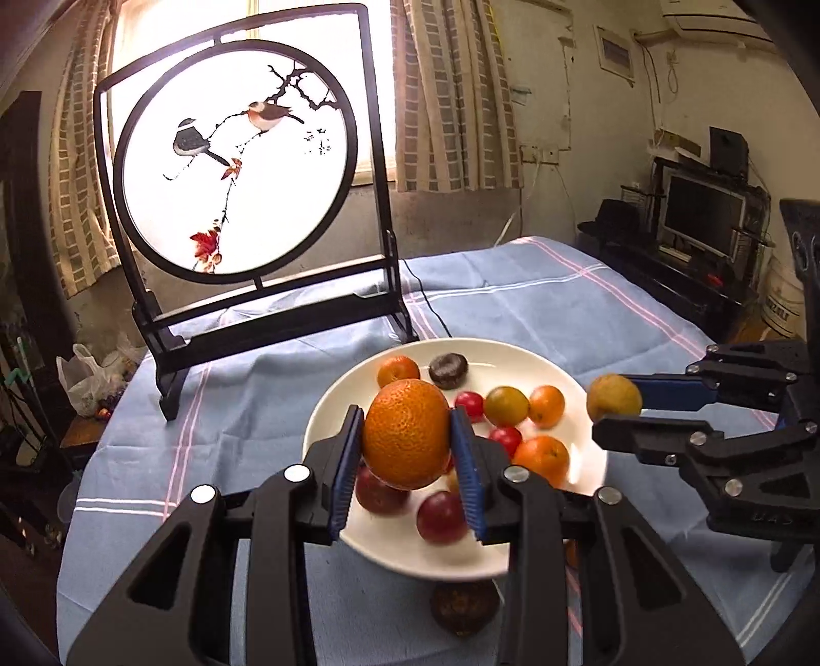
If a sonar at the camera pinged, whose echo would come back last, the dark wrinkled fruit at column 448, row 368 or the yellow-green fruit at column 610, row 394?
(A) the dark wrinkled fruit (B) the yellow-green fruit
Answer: A
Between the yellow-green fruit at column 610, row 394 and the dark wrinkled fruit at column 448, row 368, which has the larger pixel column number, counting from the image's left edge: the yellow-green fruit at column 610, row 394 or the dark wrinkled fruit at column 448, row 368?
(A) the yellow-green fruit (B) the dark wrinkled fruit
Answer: A
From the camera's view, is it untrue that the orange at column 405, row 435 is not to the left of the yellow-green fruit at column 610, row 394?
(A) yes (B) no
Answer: A
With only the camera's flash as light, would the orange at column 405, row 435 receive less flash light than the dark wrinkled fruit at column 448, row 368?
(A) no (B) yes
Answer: A
